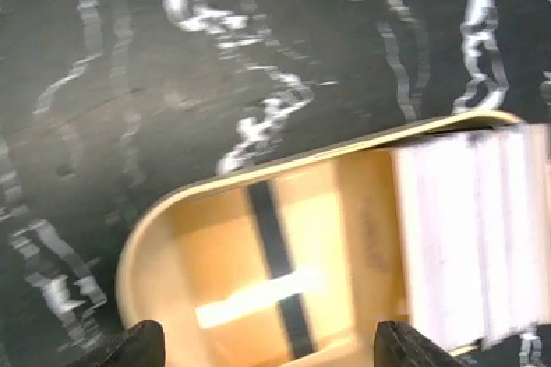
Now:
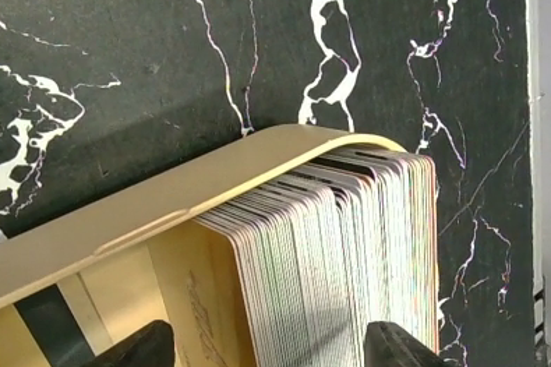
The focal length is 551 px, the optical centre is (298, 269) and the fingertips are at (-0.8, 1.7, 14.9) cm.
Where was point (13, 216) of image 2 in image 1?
[259, 157]
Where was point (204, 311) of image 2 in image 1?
[374, 225]
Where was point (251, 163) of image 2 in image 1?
[414, 126]
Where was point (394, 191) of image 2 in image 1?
[515, 144]
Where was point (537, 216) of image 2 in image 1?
out of view
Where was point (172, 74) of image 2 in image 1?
[367, 80]
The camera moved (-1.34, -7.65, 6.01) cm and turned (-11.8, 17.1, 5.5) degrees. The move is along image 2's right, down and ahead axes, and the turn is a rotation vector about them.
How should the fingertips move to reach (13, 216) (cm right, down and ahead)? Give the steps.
In image 1: (259, 157)
Lens distortion: small
Without the rotation = (259, 157) rotated by (11.8, -17.1, -5.5) degrees = (57, 31)
Disparity in y = 31 - 216 = -185 px
Pixels from centre = 31 - 269 = -238 px
Depth = (focal length * move down - pixels from centre * move ahead) / disparity = (551 * (-7.65) - (-238) * 6.01) / (-185) = (-4215.15 - (-1430.38)) / (-185) = -2784.77 / (-185) = 15.1 cm
Right of the camera = (x - centre x) * depth / focal length = (13 - 298) * 15.1 / 551 = -7.8 cm
Down from the camera = (y - centre y) * depth / focal length = (216 - 269) * 15.1 / 551 = -1.5 cm
From the fingertips = (right, down, depth) - fingertips = (-7.8, -1.5, 15.1) - (-0.8, 1.7, 14.9) = (-7.0, -3.2, 0.2) cm
Is that point where the fingertips would close? no
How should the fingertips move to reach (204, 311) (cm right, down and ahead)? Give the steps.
In image 1: (374, 225)
Lens distortion: small
Without the rotation = (374, 225) rotated by (11.8, -17.1, -5.5) degrees = (197, 107)
Disparity in y = 107 - 311 = -204 px
Pixels from centre = 107 - 269 = -162 px
Depth = (focal length * move down - pixels from centre * move ahead) / disparity = (551 * (-7.65) - (-162) * 6.01) / (-204) = (-4215.15 - (-973.62)) / (-204) = -3241.53 / (-204) = 15.9 cm
Right of the camera = (x - centre x) * depth / focal length = (204 - 298) * 15.9 / 551 = -2.7 cm
Down from the camera = (y - centre y) * depth / focal length = (311 - 269) * 15.9 / 551 = 1.2 cm
From the fingertips = (right, down, depth) - fingertips = (-2.7, 1.2, 15.9) - (-0.8, 1.7, 14.9) = (-1.9, -0.5, 1.0) cm
Is that point where the fingertips would close? maybe
